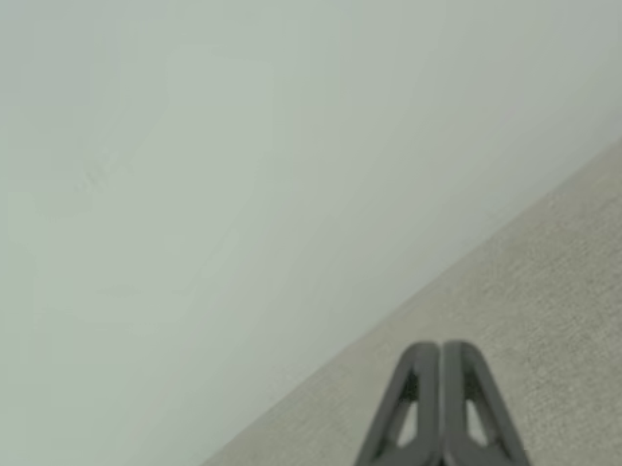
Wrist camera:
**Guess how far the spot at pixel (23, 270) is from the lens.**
It's about 813mm away.

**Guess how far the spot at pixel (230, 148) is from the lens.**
It's about 694mm away.

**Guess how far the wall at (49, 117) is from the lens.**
It's about 721mm away.

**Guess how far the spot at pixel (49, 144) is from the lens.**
It's about 735mm away.

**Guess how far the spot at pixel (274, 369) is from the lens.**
It's about 813mm away.

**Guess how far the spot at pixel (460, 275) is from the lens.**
It's about 459mm away.

